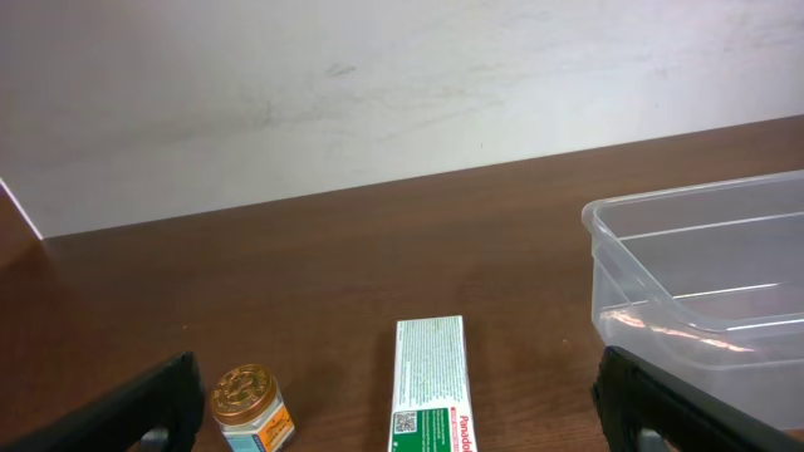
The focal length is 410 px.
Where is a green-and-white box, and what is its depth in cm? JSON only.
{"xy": [432, 391], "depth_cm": 25.7}
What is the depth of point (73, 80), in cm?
53.9
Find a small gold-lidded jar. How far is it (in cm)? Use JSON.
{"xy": [249, 406], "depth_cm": 23.9}
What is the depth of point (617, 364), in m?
0.087
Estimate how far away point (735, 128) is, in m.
0.618
